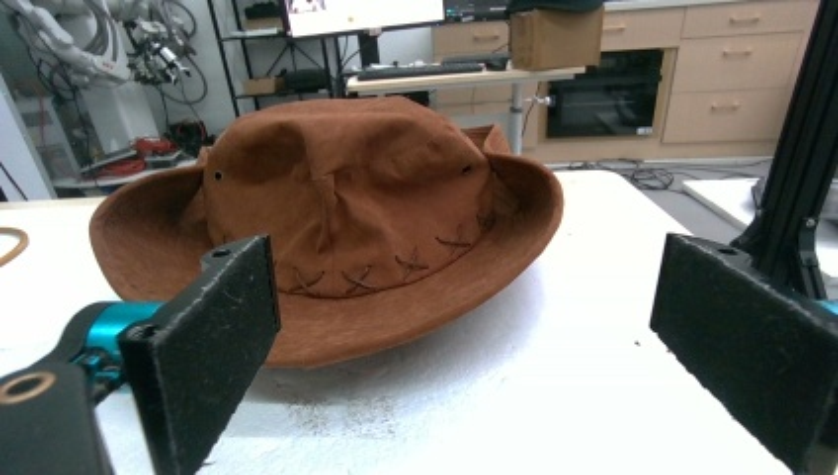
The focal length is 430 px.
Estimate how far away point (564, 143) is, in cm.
268.8
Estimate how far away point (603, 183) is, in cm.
45.4
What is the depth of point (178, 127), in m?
3.10
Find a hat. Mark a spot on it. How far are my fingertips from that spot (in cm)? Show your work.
Where the fingertips would meet: pixel (452, 262), depth: about 11.2 cm
Hat: pixel (408, 216), depth: about 29.8 cm
Ahead = object depth - fingertip depth = 29.8 - 11.2 = 18.6 cm
Right of the fingertips: about -1.6 cm
Down from the fingertips: about -2.1 cm
Total distance = sqrt(ahead^2 + right^2 + down^2) = sqrt(18.6^2 + (-1.6)^2 + (-2.1)^2) = 18.8 cm
